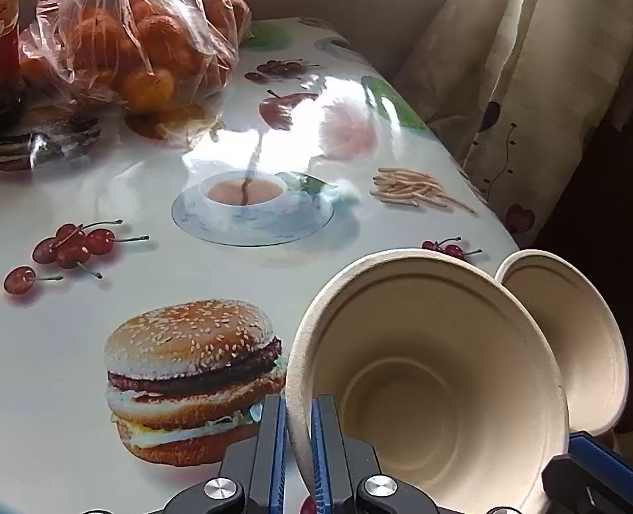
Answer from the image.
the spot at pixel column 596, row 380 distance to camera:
23.0 cm
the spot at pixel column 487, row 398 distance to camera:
17.5 cm
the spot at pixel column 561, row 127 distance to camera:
42.6 cm
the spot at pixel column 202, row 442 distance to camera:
16.6 cm
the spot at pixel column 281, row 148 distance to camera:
31.0 cm
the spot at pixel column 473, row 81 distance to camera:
58.7 cm
